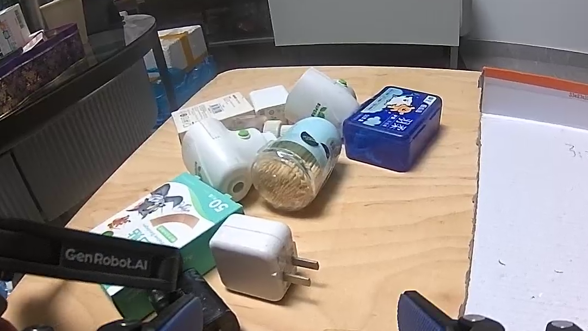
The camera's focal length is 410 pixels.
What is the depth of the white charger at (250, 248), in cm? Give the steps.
Real span ≈ 5.2 cm
Edge pixels: (226, 219), (286, 293)
Apparent span = √((286 − 226)² + (293 − 219)²) = 95 px
Distance = focal length × real span ÷ apparent span = 410 × 5.2 ÷ 95 = 22.4 cm
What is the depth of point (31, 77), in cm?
43.4
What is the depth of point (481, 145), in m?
0.32
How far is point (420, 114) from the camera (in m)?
0.31
